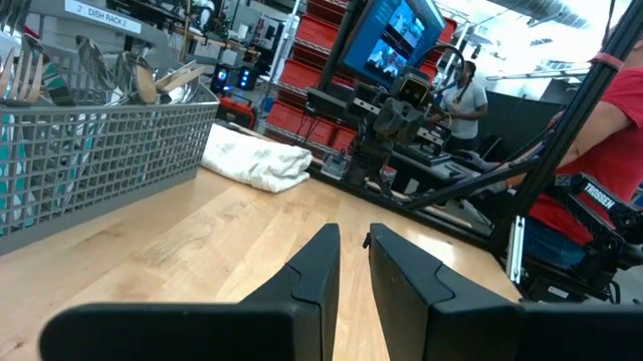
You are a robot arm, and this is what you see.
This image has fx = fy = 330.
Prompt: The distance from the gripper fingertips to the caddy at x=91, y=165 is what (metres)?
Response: 0.324 m, roughly.

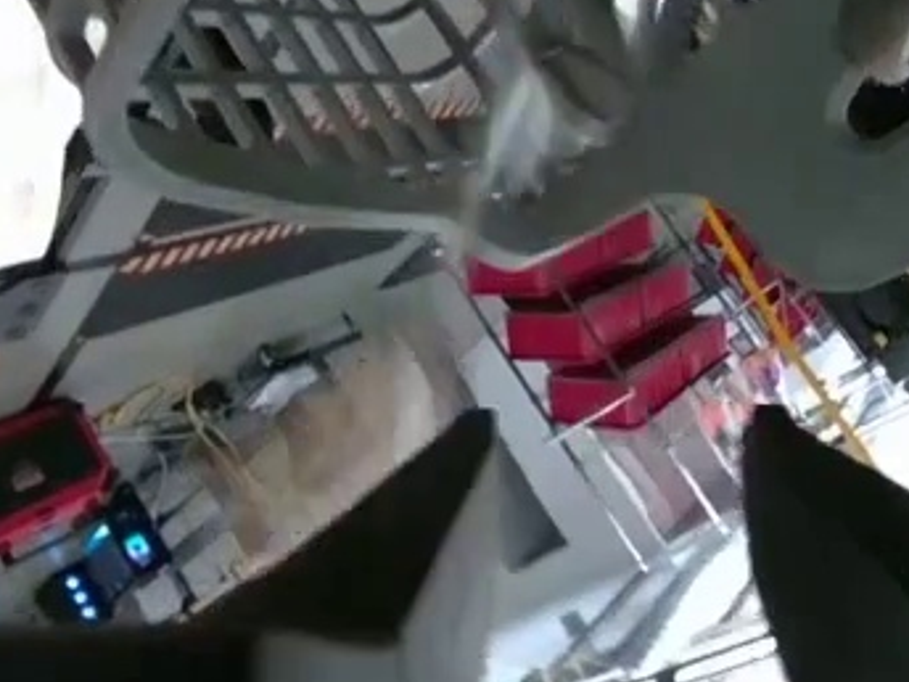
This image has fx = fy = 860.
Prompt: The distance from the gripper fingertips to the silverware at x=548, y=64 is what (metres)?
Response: 0.062 m, roughly.

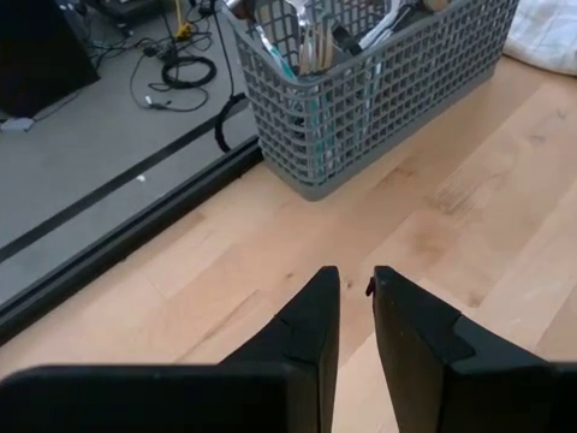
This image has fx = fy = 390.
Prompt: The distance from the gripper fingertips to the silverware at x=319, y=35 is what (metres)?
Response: 0.197 m, roughly.

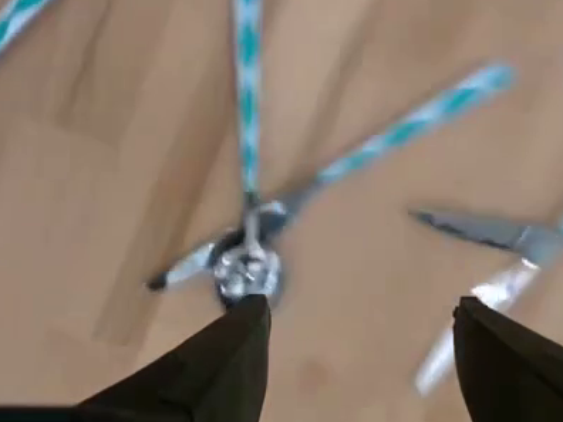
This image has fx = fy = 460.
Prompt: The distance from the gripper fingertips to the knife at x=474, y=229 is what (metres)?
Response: 0.194 m, roughly.

